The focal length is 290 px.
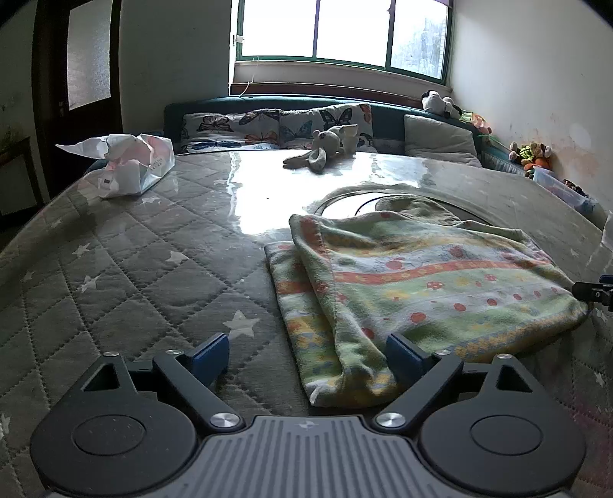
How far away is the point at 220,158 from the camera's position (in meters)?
0.471

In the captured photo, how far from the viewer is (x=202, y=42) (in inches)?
50.35

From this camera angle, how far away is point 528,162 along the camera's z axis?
1.398 metres

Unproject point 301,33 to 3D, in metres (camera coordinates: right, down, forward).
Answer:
(-0.065, -2.091, 1.875)

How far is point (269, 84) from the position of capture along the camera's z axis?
5.569 feet

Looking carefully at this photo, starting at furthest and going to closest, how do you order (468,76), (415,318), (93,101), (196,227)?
(468,76), (93,101), (196,227), (415,318)

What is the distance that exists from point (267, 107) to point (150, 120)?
31.66 inches

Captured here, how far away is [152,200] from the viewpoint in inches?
12.75

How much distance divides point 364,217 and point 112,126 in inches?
85.47

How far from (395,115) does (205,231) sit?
1850mm

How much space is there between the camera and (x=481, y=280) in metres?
0.202

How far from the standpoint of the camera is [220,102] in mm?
1456

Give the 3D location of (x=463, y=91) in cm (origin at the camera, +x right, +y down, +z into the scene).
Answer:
(149.3, -170.7, 203.9)

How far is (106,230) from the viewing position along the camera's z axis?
0.261 m

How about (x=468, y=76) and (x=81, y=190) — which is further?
(x=468, y=76)

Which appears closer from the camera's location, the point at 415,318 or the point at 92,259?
the point at 415,318

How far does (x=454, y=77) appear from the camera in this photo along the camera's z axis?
2.095 m

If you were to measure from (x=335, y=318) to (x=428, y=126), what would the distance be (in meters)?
1.946

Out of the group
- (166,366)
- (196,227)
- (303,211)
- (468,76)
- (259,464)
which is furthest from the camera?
(468,76)

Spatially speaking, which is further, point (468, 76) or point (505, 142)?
point (468, 76)

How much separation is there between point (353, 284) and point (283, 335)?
0.189 feet

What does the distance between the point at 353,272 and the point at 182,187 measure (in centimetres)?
28.3

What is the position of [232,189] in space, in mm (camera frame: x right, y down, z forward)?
(-98, -102, 349)
